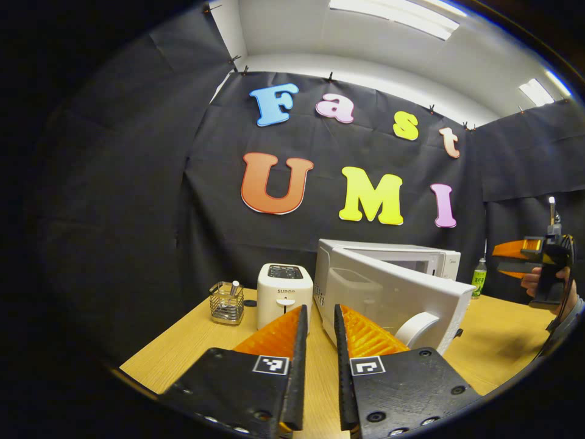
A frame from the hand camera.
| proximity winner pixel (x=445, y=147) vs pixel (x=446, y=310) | pixel (x=446, y=310) |
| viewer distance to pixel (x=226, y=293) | 15in |
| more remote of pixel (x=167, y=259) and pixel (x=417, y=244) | pixel (x=417, y=244) |
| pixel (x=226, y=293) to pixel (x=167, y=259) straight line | 17in |
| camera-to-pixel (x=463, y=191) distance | 32in |
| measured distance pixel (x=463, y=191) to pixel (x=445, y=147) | 13in |
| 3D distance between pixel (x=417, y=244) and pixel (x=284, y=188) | 27in |
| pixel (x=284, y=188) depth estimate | 31in |
